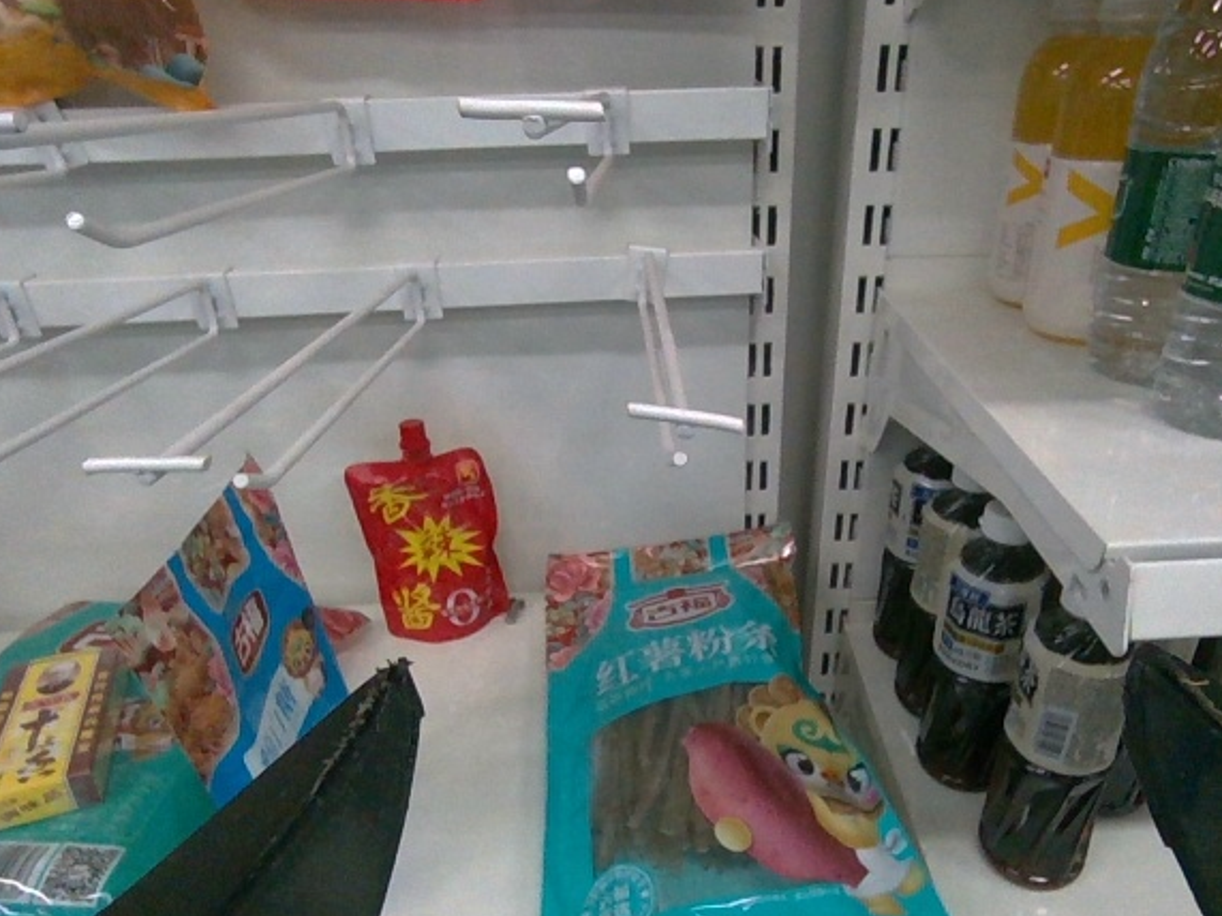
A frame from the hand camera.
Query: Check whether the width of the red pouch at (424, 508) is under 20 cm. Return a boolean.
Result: True
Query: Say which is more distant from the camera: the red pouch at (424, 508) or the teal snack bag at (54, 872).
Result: The red pouch.
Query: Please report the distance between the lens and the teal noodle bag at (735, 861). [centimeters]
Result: 43.6 cm.
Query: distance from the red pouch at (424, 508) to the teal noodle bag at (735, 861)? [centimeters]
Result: 33.3 cm.
